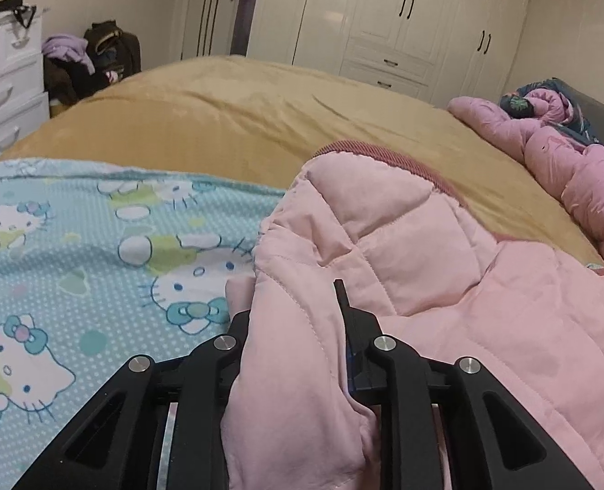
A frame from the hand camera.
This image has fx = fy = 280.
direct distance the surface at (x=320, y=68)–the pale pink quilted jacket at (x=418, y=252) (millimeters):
2349
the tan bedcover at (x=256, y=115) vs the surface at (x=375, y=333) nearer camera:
surface at (x=375, y=333)
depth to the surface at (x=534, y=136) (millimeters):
829
